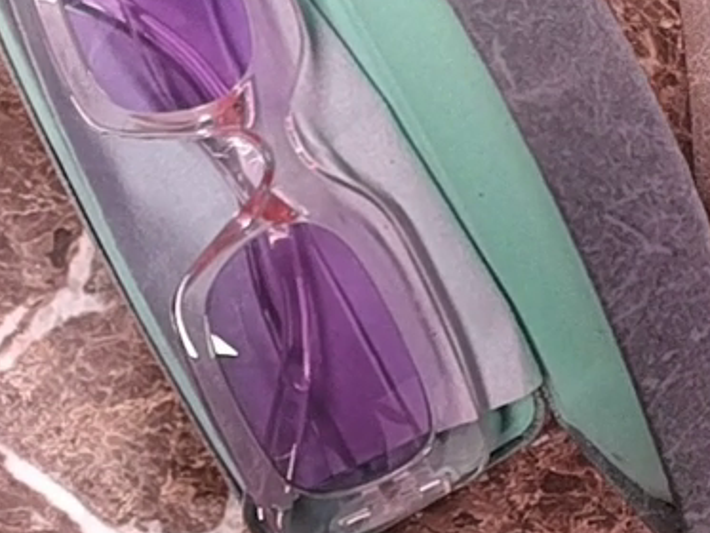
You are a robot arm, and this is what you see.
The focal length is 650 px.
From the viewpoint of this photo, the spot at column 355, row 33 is 0.111 m away.
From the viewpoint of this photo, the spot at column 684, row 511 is 0.068 m away.
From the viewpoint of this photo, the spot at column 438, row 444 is 0.120 m away.
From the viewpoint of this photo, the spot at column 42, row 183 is 0.131 m away.
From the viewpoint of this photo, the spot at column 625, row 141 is 0.063 m away.
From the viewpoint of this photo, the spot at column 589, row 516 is 0.156 m away.
